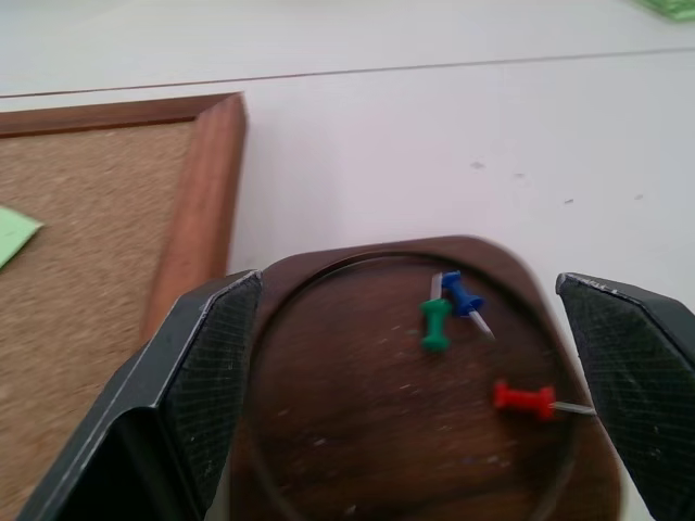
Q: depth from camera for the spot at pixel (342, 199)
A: About 17.2 cm.
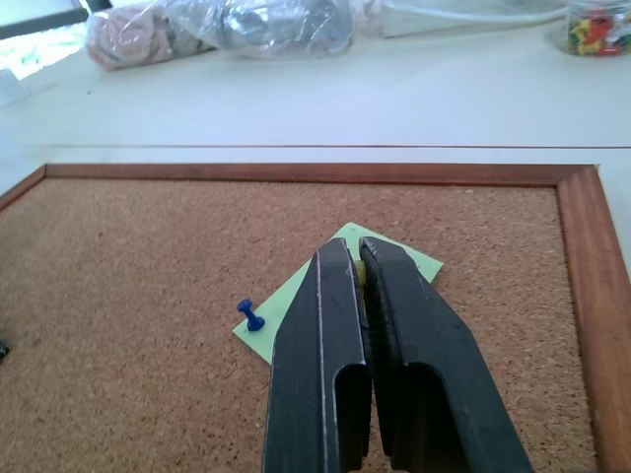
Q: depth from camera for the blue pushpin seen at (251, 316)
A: About 15.7 cm.
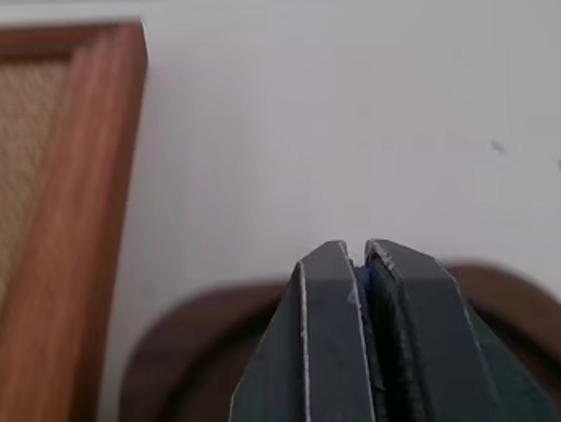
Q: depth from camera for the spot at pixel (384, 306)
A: About 7.7 cm.
